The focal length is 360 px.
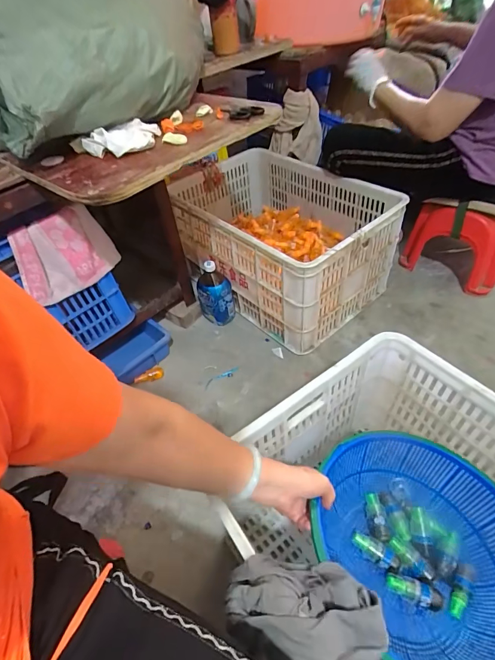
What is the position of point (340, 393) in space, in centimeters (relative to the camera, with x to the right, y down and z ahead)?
(16.9, 11.5, 65.7)

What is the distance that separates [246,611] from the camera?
1.251ft

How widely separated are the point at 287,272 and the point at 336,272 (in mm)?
141

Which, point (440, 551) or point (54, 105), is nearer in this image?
point (54, 105)

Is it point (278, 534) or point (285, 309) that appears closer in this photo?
point (278, 534)

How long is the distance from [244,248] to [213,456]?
2.069ft

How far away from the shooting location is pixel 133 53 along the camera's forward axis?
0.611 metres

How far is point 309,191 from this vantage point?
1180mm

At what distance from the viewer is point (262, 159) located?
1.224 m

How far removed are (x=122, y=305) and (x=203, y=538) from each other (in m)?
0.583

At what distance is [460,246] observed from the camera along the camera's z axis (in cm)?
124.0

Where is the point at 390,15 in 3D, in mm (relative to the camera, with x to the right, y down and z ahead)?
(589, -1301, 1493)

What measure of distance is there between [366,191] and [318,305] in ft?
1.295

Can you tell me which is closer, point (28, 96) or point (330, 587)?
point (330, 587)

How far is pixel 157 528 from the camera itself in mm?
743

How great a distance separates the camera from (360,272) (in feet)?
3.181

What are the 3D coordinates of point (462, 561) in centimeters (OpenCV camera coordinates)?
(35.0, 37.7, 58.9)

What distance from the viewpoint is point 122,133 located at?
611 mm

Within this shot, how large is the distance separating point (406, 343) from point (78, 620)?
56.7cm

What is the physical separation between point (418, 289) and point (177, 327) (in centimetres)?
78.0

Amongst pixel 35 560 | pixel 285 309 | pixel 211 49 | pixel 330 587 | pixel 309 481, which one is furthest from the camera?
pixel 211 49

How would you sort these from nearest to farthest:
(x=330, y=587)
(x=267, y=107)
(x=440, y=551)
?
1. (x=330, y=587)
2. (x=440, y=551)
3. (x=267, y=107)

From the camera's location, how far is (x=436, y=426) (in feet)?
2.154
